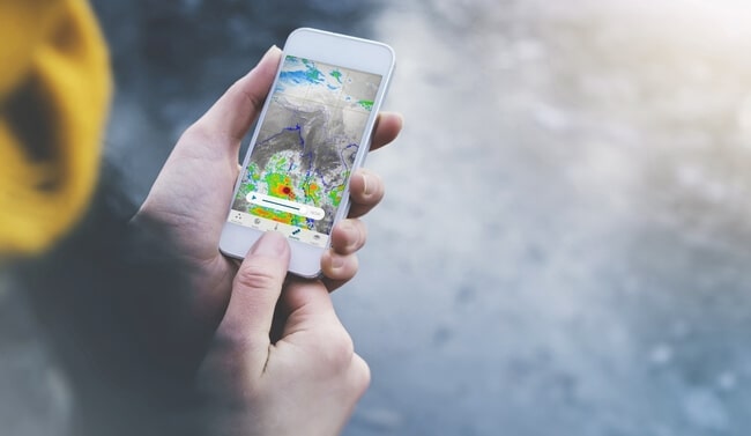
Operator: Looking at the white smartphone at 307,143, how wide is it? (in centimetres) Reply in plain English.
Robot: 5.6 centimetres
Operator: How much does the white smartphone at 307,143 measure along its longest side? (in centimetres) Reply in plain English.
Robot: Roughly 12.4 centimetres.
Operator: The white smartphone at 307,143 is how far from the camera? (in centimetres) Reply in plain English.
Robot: I'd say 58.7 centimetres.
